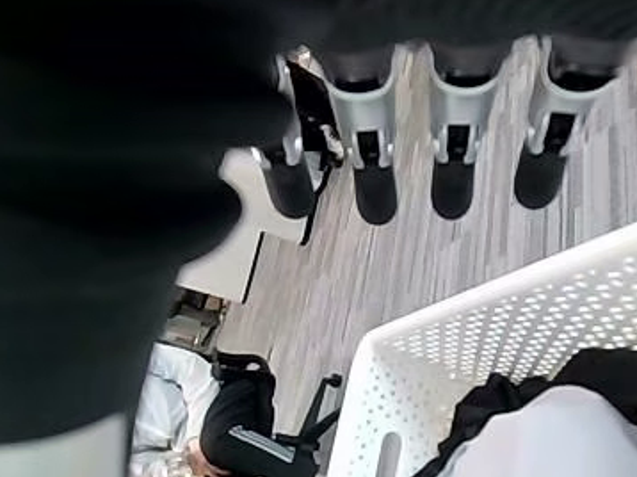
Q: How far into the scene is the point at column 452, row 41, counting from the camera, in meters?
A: Estimated at 0.08 m.
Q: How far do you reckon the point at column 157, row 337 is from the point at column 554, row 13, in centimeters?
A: I'd say 7 cm.
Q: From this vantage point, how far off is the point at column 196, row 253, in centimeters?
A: About 7 cm.
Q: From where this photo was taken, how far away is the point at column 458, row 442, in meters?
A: 0.42 m from the camera.
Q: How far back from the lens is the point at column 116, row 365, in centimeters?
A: The camera is 7 cm from the point at column 116, row 365.
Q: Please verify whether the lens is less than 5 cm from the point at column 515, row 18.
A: No
